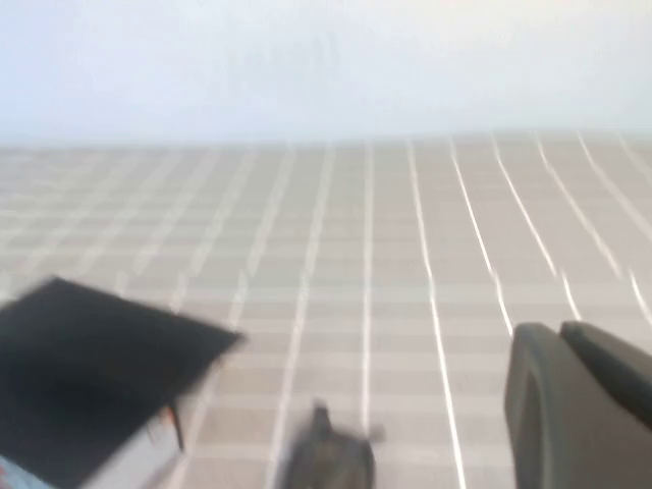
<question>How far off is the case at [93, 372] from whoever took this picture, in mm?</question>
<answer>348</answer>
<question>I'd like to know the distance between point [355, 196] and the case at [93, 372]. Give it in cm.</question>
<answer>36.3</answer>
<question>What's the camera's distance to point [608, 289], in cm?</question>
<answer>46.9</answer>
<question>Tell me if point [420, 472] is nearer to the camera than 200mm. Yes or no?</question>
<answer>No</answer>
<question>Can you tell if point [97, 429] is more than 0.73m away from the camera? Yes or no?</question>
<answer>No</answer>
